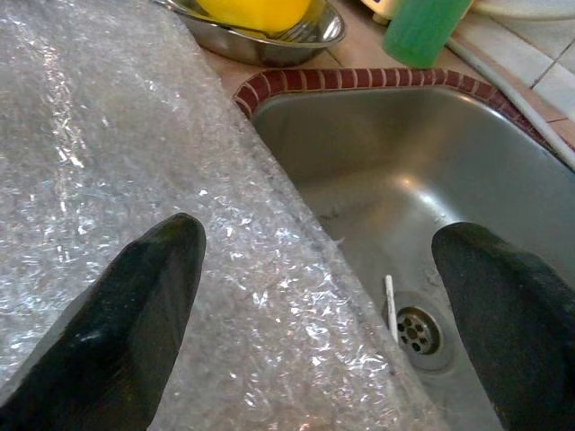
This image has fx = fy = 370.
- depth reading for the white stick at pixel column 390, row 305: 36.6 cm
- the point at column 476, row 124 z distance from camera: 39.8 cm
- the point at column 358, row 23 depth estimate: 40.0 cm
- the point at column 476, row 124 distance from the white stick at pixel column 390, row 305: 22.2 cm
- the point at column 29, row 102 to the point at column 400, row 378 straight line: 19.5 cm
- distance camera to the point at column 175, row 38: 23.3 cm
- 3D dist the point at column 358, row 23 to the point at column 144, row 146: 33.0 cm
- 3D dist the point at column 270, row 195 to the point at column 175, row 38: 14.1 cm
